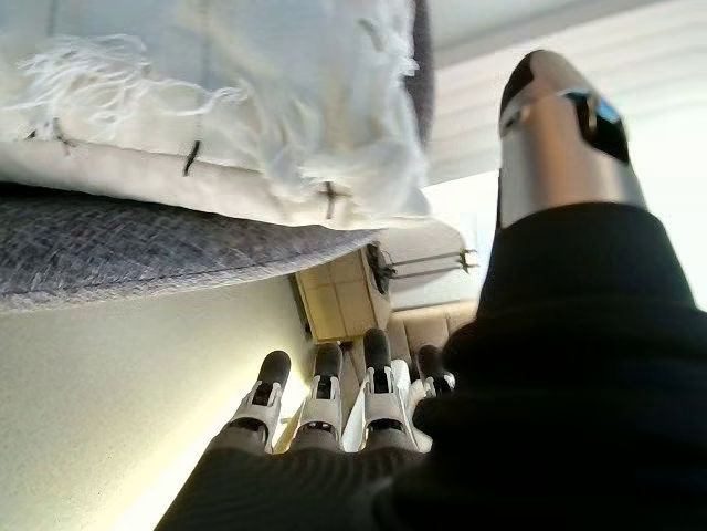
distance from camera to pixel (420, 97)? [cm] 50.6
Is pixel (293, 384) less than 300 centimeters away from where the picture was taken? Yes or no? yes
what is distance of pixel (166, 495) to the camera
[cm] 82.9
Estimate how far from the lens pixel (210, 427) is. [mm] 991
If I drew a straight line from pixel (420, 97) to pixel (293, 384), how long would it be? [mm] 1212
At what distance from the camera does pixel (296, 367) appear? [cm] 146.1
